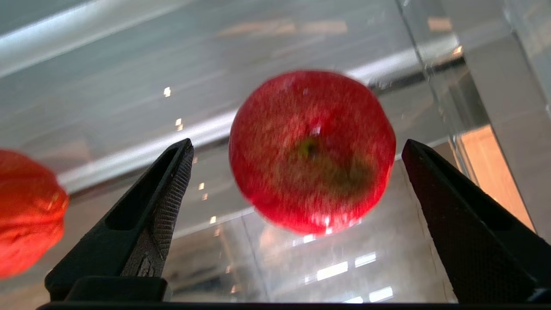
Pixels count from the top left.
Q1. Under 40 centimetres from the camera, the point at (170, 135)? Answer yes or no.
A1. Yes

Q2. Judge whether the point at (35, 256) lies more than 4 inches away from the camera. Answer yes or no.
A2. Yes

